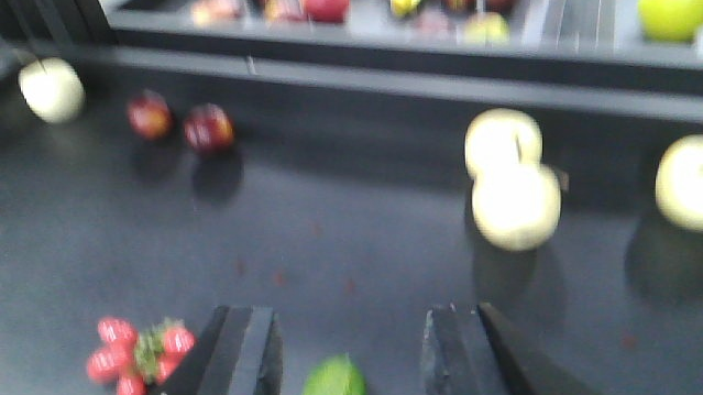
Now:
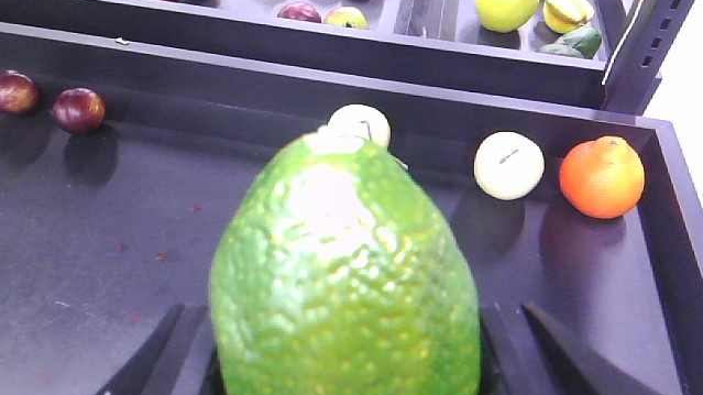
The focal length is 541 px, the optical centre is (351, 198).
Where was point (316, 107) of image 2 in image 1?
[454, 122]
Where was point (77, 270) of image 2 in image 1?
[194, 289]
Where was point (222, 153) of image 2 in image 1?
[348, 173]
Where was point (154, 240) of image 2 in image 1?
[273, 261]
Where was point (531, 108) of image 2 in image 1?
out of view
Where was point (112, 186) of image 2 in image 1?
[235, 206]
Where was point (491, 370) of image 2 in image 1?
on the gripper
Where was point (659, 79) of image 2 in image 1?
out of view
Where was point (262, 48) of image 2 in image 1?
[392, 68]
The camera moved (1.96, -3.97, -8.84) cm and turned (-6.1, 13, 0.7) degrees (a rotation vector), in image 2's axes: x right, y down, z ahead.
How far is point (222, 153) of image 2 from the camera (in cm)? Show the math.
Match in image 1: (348, 173)
Lens distortion: small
Without the rotation = (348, 173) rotated by (6.1, -13, -0.7) degrees = (221, 114)
Shift in y = 114 − 153 = -39 px
Pixels from centre = 114 − 198 = -84 px
Depth = (focal length × move down − pixels from centre × move ahead) ÷ shift = (541 × (-3.97) − (-84) × (-8.84)) ÷ (-39) = (-2147.77 − 742.56) ÷ (-39) = -2890.33 ÷ (-39) = 74.1 cm
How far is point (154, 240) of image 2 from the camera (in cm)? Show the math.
Match in image 1: (273, 261)
Lens distortion: small
Without the rotation = (273, 261) rotated by (6.1, -13, -0.7) degrees = (143, 207)
Shift in y = 207 − 240 = -33 px
Pixels from centre = 207 − 198 = 9 px
Depth = (focal length × move down − pixels from centre × move ahead) ÷ shift = (541 × (-3.97) − 9 × (-8.84)) ÷ (-33) = (-2147.77 − (-79.56)) ÷ (-33) = -2068.21 ÷ (-33) = 62.7 cm
